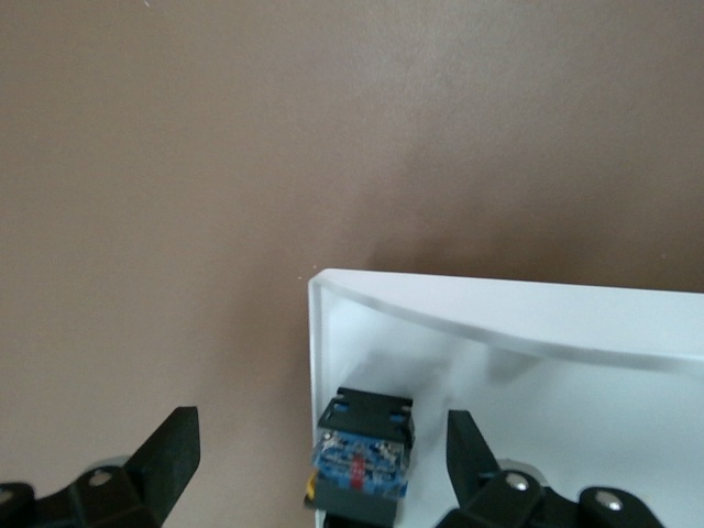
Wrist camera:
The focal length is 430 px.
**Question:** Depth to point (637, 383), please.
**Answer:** 15.0 cm

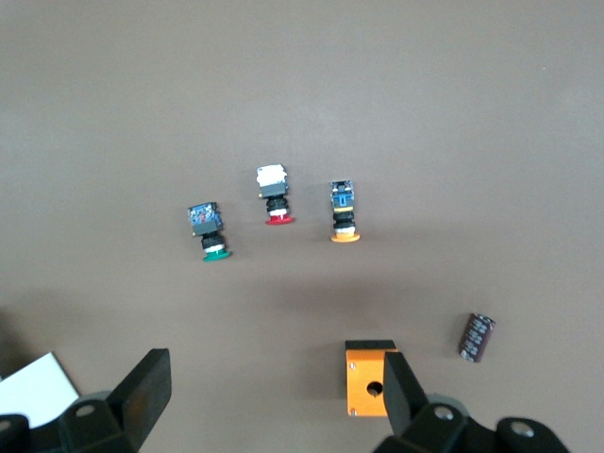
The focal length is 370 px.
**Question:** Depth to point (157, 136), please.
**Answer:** 50.8 cm

